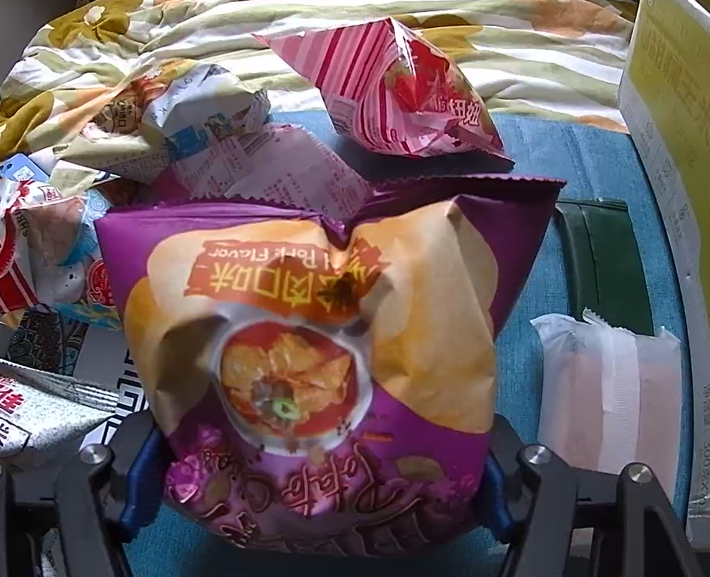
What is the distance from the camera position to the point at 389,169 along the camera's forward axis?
0.213 meters

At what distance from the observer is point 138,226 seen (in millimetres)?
85

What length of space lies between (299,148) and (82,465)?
141mm

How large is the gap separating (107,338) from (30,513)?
5.97 inches

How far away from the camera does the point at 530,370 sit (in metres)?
0.156

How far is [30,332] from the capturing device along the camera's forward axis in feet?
0.618

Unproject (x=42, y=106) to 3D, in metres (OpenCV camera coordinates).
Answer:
(-0.662, -0.393, 0.569)

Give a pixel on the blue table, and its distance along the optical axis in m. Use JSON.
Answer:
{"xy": [598, 160], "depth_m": 0.209}

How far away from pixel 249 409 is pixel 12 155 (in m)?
0.894

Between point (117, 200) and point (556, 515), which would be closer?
point (556, 515)

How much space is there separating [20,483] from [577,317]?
211mm

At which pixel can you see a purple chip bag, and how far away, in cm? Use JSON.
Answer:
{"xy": [318, 325], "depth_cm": 7.8}

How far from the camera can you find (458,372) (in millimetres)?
78

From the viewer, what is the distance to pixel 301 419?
0.076m

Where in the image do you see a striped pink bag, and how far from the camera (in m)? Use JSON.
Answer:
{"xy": [388, 96], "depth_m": 0.149}

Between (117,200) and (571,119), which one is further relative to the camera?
(571,119)

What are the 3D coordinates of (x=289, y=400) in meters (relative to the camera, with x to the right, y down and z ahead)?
(-0.013, 0.023, 0.076)

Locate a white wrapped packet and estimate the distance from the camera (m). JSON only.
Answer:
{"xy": [604, 388], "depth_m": 0.119}

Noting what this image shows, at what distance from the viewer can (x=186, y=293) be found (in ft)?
0.250

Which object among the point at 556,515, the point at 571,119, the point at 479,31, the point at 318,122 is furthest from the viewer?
the point at 479,31

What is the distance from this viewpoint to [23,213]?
13.9 centimetres
